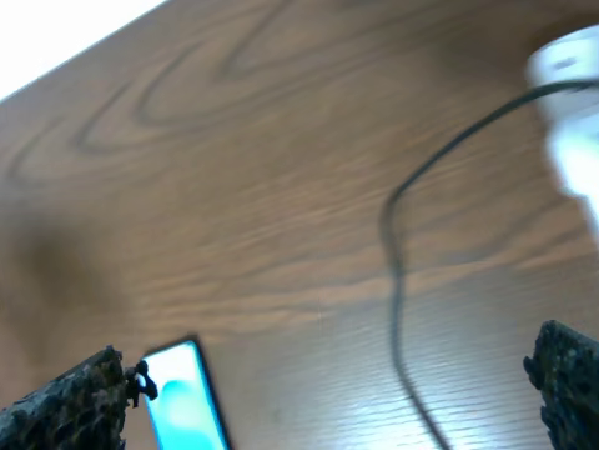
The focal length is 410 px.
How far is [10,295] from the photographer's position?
19.37 inches

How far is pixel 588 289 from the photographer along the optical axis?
273 millimetres

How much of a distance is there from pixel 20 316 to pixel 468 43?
1.812 ft

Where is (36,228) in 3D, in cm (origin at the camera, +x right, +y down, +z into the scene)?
(-30.7, 0.4, 48.0)

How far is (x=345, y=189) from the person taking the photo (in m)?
0.34

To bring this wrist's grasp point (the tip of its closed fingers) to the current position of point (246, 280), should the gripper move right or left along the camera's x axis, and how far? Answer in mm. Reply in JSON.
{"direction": "left", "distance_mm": 51}

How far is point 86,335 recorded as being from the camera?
443 millimetres

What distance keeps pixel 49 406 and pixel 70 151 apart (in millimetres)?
465

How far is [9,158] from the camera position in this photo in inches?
19.85

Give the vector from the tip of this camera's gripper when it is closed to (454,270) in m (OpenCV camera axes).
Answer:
(0.117, 0.001, 0.212)

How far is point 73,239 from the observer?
0.46 m

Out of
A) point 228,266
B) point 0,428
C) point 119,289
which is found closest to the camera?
point 0,428

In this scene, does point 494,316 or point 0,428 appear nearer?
point 0,428

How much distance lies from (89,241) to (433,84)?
15.11 inches

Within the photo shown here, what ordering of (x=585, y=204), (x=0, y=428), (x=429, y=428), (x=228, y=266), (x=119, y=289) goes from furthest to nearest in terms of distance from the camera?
(x=119, y=289) → (x=228, y=266) → (x=429, y=428) → (x=585, y=204) → (x=0, y=428)

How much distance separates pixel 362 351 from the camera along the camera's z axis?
330 mm

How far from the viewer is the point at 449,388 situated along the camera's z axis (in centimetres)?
30.4

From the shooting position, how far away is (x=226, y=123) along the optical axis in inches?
15.37

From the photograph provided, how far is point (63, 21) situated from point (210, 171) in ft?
0.74

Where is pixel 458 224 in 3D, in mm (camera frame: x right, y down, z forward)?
(123, -1, 308)

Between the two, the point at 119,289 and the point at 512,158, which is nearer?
the point at 512,158

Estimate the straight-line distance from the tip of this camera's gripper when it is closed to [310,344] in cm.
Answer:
26.2

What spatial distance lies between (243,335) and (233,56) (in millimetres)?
264

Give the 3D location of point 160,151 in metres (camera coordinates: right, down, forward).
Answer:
(-0.142, -0.075, 0.418)

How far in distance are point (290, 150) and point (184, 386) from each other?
240 mm

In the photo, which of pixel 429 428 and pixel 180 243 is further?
pixel 180 243

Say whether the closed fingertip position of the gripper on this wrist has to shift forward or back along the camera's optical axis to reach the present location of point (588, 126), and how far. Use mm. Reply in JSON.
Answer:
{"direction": "forward", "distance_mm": 133}
